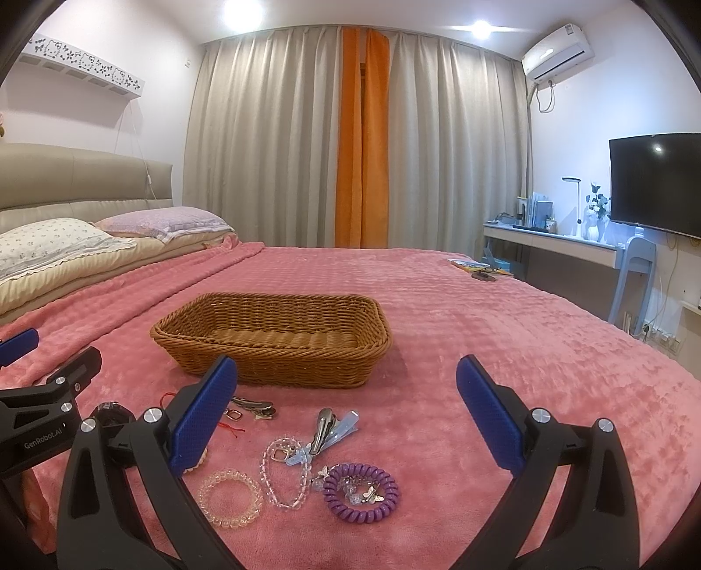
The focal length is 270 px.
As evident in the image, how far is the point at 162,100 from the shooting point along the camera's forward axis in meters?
1.341

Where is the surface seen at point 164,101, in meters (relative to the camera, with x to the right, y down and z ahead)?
(-1.458, -1.442, 1.374)

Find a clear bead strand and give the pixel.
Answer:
(281,474)

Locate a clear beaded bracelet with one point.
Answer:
(230, 504)

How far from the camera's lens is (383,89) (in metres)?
1.827

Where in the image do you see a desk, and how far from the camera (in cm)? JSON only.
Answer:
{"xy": [552, 245], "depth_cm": 121.2}

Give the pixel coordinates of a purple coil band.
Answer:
(362, 491)

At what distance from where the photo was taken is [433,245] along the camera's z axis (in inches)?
83.48

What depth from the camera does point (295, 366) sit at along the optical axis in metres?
0.266

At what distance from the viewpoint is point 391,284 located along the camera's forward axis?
2.442ft

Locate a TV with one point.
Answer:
(657, 184)

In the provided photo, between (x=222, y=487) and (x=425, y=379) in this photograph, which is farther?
(x=425, y=379)

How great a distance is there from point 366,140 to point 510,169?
1.327 metres

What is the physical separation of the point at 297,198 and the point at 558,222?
2.138 meters

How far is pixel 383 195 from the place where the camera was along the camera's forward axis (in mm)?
2038

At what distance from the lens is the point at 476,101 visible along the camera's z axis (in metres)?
1.821

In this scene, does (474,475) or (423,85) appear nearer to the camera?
(474,475)

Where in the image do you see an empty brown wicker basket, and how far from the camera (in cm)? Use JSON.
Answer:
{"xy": [272, 355], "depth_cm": 24.7}

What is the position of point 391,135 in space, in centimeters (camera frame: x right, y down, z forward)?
(34.8, -122.2, 195.9)

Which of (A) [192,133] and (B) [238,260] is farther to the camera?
(A) [192,133]

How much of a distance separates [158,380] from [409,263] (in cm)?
97.8

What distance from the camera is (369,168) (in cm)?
197.3

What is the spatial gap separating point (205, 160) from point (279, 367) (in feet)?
7.667
